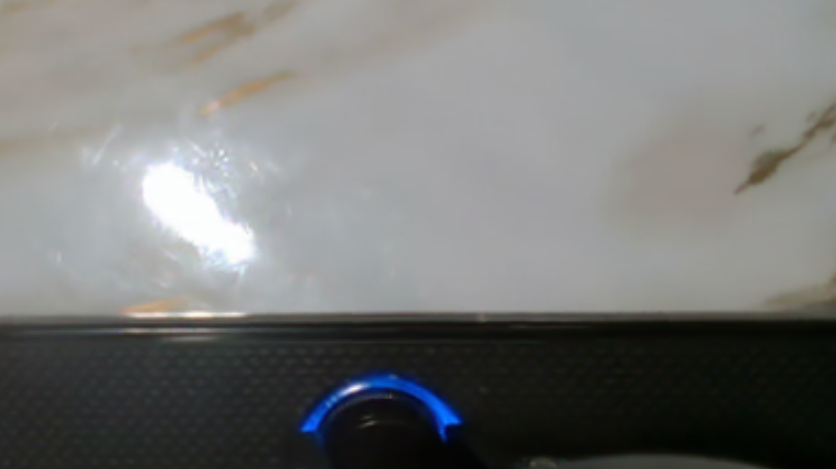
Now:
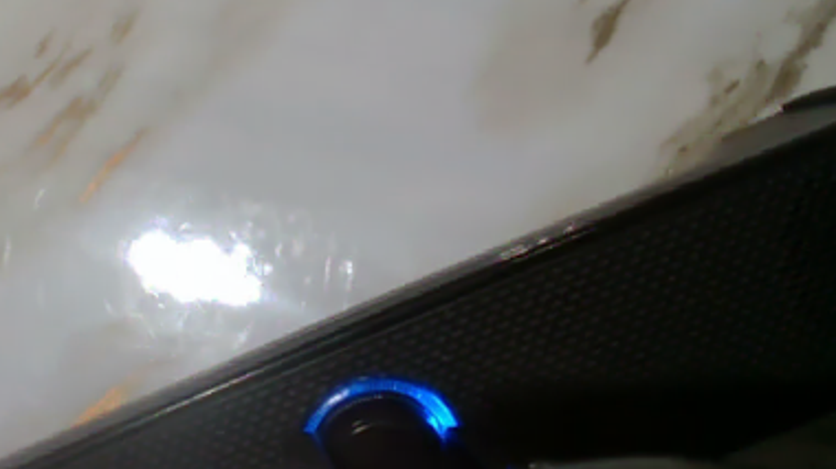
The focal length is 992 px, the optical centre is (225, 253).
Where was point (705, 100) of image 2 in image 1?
[829, 274]
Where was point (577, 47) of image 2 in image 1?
[731, 174]
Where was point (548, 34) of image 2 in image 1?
[710, 149]
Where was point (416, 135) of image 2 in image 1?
[543, 189]
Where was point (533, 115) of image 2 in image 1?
[661, 219]
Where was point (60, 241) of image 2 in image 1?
[164, 140]
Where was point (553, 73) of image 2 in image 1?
[697, 188]
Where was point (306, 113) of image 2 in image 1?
[448, 123]
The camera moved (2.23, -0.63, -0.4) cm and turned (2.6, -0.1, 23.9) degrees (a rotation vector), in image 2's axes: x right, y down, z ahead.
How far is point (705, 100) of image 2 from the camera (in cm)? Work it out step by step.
Match in image 1: (829, 274)
Lens distortion: small
With the camera's turn undone = (829, 274) rotated by (-2.6, 0.1, -23.9) degrees = (795, 71)
Disparity in x = 795 - 705 = 90 px
Pixels from centre = 795 - 225 = 570 px
Depth = (focal length * move right - pixels from centre * move ahead) / disparity = (992 * 2.23 - 570 * (-0.4)) / 90 = (2212.16 - (-228)) / 90 = 2440.16 / 90 = 27.1 cm
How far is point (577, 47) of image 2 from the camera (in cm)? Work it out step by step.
Match in image 1: (731, 174)
Lens distortion: small
With the camera's turn undone = (731, 174) rotated by (-2.6, 0.1, -23.9) degrees = (664, 21)
Disparity in x = 664 - 577 = 87 px
Pixels from centre = 664 - 225 = 439 px
Depth = (focal length * move right - pixels from centre * move ahead) / disparity = (992 * 2.23 - 439 * (-0.4)) / 87 = (2212.16 - (-175.6)) / 87 = 2387.76 / 87 = 27.4 cm
